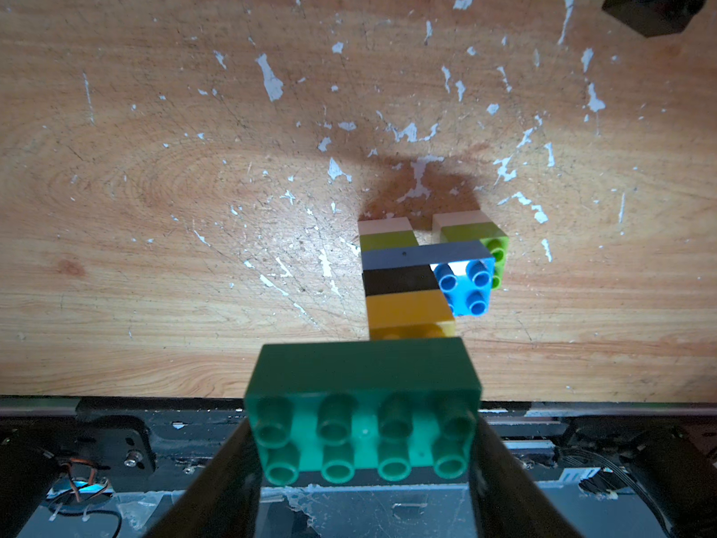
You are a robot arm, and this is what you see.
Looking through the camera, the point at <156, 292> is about 21 cm away.
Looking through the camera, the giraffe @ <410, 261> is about 14 cm away.
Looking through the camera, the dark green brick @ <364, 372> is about 8 cm away.
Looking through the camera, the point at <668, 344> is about 26 cm away.
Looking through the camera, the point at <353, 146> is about 17 cm away.
